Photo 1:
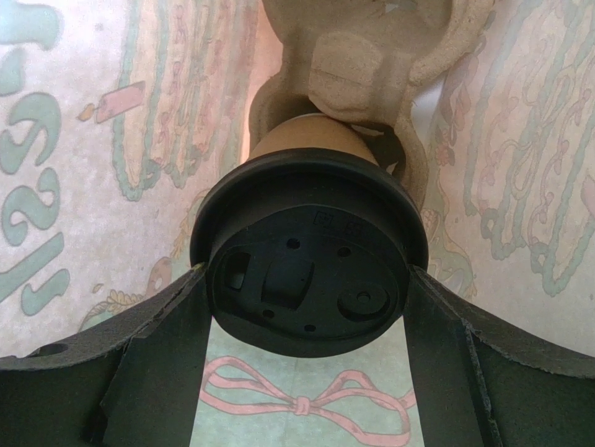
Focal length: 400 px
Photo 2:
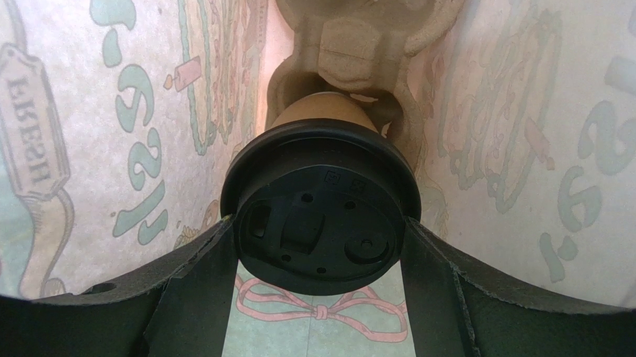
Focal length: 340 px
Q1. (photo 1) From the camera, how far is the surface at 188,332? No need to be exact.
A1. 0.12 m

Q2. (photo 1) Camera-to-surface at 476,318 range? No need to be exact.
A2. 0.09 m

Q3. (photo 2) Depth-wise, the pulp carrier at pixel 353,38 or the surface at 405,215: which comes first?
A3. The surface at 405,215

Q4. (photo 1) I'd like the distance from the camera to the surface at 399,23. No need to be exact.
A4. 0.19 m

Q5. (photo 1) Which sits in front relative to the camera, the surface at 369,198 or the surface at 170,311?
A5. The surface at 170,311

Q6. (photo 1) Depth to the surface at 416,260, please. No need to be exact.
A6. 0.14 m

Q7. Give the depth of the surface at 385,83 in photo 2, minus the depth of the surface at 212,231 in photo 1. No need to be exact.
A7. 0.07 m

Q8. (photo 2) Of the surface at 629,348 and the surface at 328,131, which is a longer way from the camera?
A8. The surface at 328,131

